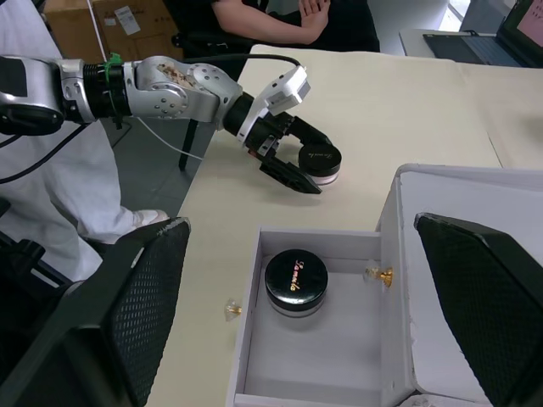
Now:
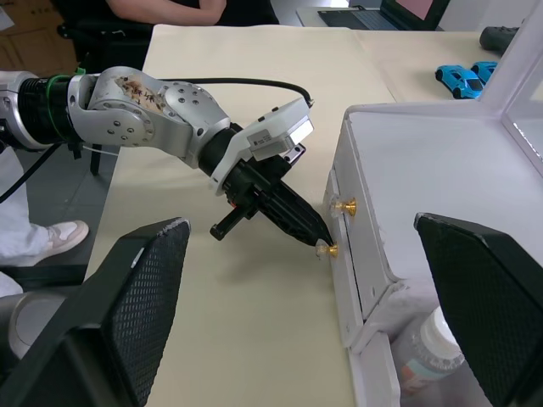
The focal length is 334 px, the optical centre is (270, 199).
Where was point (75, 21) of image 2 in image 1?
[187, 33]
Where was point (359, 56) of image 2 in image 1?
[455, 93]
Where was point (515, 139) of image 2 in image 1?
out of view
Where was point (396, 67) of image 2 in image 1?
[498, 109]
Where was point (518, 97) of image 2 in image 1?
out of view
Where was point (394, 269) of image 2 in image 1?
[418, 377]
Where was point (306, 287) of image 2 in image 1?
[336, 345]
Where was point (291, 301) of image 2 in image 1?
[316, 357]
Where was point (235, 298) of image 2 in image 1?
[260, 339]
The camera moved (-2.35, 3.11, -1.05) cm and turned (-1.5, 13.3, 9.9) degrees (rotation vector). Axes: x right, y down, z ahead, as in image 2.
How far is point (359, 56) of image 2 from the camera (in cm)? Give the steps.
Match in image 1: (455, 93)
Lens distortion: small
With the camera's turn undone = (455, 93) rotated by (1.5, -13.3, -9.9) degrees = (346, 71)
Disparity in y = 71 - 56 = 15 px
Pixels from centre = 71 - 199 = -128 px
Depth = (focal length * move down - pixels from centre * move ahead) / disparity = (334 * 3.11 - (-128) * (-1.05)) / 15 = (1038.74 - 134.4) / 15 = 904.34 / 15 = 60.3 cm
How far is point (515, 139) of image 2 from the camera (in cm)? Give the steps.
Match in image 1: out of view, so can't triangulate
Depth by eye ~ 24.9 cm
